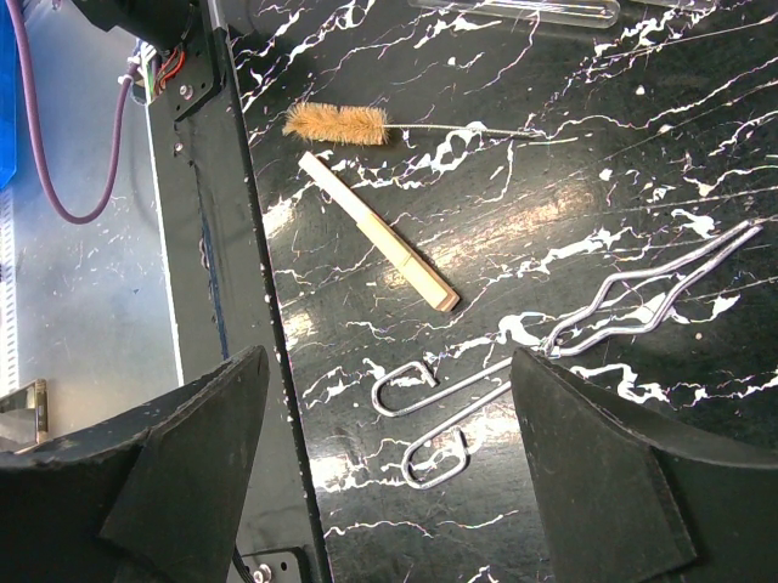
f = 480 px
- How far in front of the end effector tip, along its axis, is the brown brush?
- 23.7 cm.
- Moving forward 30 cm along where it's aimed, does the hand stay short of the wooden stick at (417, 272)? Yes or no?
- No.
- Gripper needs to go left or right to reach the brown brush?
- Left.
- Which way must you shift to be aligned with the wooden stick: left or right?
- Right.
